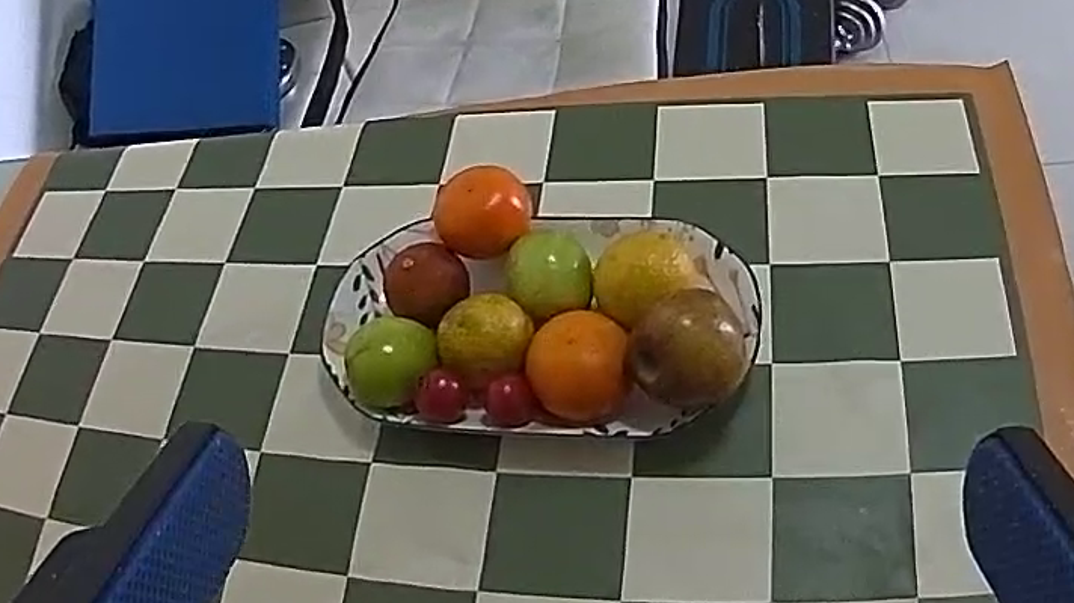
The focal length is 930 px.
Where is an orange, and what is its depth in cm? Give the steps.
Location: (579, 350)
Edge pixels: (576, 311), (576, 422)
Size in pixels = 422 - 311 = 111 px
Physical size ≈ 6.4 cm
Distance = focal length × physical size / size in pixels = 930 × 6.4 / 111 = 53.6 cm
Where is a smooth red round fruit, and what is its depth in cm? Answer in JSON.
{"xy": [438, 391], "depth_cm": 52.6}
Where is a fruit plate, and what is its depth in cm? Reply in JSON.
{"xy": [362, 290], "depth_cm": 61.4}
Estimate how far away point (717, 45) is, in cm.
168.9
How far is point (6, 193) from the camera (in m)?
0.771
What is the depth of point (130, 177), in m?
0.758
